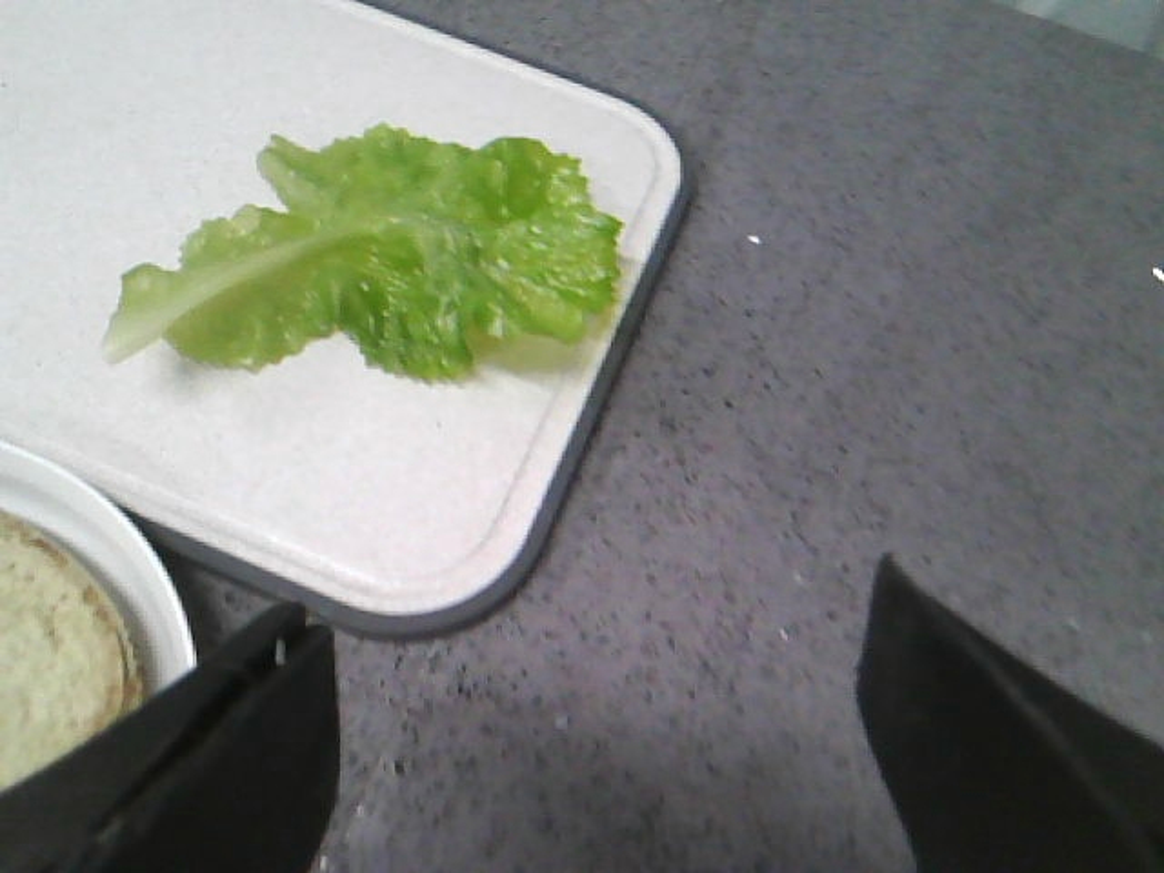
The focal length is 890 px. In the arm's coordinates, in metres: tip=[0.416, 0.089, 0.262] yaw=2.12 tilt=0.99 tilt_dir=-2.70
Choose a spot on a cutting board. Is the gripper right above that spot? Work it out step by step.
Cutting board: pixel (390, 501)
Spot straight below the gripper: (517, 859)
Gap right in the picture ≈ -0.041 m
Gap up in the picture ≈ 0.093 m
Picture right, in the arm's axes = (cos(yaw), sin(yaw)) = (cos(2.12), sin(2.12)) = (-0.522, 0.853)
Picture up, in the arm's axes = (-sin(yaw), cos(yaw)) = (-0.853, -0.522)
Move = gap right × picture right + gap up × picture up = -0.041 × (-0.522, 0.853) + 0.093 × (-0.853, -0.522) = (-0.058, -0.084) m
Target = tip + move = (0.416, 0.089) + (-0.058, -0.084) = (0.358, 0.005) m
Distance to move = √((-0.058)² + (-0.084)²) = 0.102 m
Lined up (within 0.02 m)? 0.102 ≥ 0.02, so no
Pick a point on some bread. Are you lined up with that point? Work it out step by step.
Bread: pixel (70, 673)
Spot straight below the gripper: (517, 859)
Gap right in the picture ≈ -0.108 m
Gap up in the picture ≈ 0.033 m
Picture right, in the arm's axes = (cos(yaw), sin(yaw)) = (cos(2.12), sin(2.12)) = (-0.522, 0.853)
Picture up, in the arm's axes = (-sin(yaw), cos(yaw)) = (-0.853, -0.522)
Move = gap right × picture right + gap up × picture up = -0.108 × (-0.522, 0.853) + 0.033 × (-0.853, -0.522) = (0.028, -0.109) m
Target = tip + move = (0.416, 0.089) + (0.028, -0.109) = (0.444, -0.020) m
Distance to move = √(0.028² + (-0.109)²) = 0.113 m
Lined up (within 0.02 m)? 0.113 ≥ 0.02, so no
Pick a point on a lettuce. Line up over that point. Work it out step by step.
Lettuce: pixel (419, 246)
Spot straight below the gripper: (517, 859)
Gap right in the picture ≈ -0.040 m
Gap up in the picture ≈ 0.176 m
Picture right, in the arm's axes = (cos(yaw), sin(yaw)) = (cos(2.12), sin(2.12)) = (-0.522, 0.853)
Picture up, in the arm's axes = (-sin(yaw), cos(yaw)) = (-0.853, -0.522)
Move = gap right × picture right + gap up × picture up = -0.040 × (-0.522, 0.853) + 0.176 × (-0.853, -0.522) = (-0.129, -0.126) m
Target = tip + move = (0.416, 0.089) + (-0.129, -0.126) = (0.287, -0.037) m
Distance to move = √((-0.129)² + (-0.126)²) = 0.180 m
Already lined up (within 0.02 m)? 0.180 ≥ 0.02, so no
